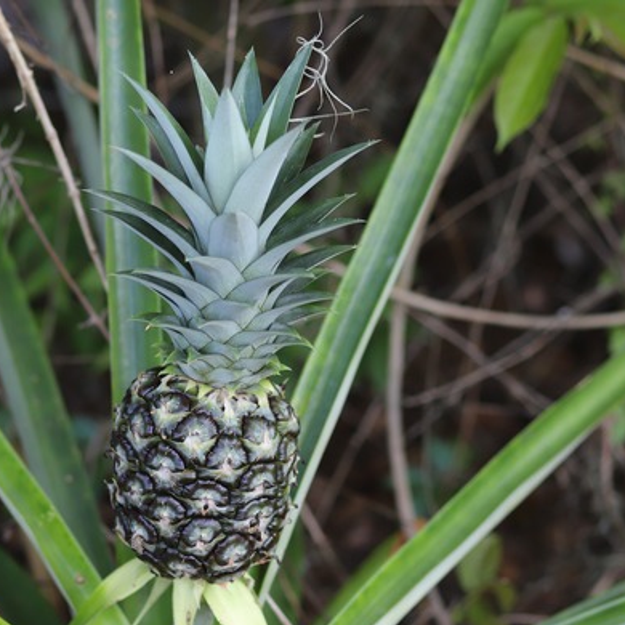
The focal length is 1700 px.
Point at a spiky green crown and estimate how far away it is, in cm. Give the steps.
Pixel: (234, 226)
Opposite edges: (225, 383), (250, 53)
Size in pixels = √((250 − 225)² + (383 − 53)²) = 331 px
Physical size ≈ 18.7 cm
Depth = focal length × physical size ÷ size in pixels = 1700 × 18.7 ÷ 331 = 96.0 cm
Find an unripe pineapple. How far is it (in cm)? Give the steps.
Pixel: (220, 327)
Opposite edges: (191, 577), (254, 58)
Size in pixels = √((254 − 191)² + (577 − 58)²) = 523 px
Physical size ≈ 29.9 cm
Depth = focal length × physical size ÷ size in pixels = 1700 × 29.9 ÷ 523 = 97.2 cm
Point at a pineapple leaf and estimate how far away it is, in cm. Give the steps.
Pixel: (172, 138)
Opposite edges: (130, 79), (207, 196)
Size in pixels = √((207 − 130)² + (196 − 79)²) = 140 px
Physical size ≈ 7.9 cm
Depth = focal length × physical size ÷ size in pixels = 1700 × 7.9 ÷ 140 = 95.9 cm
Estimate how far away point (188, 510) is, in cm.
97.5
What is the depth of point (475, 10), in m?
1.116
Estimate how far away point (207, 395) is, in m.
0.969
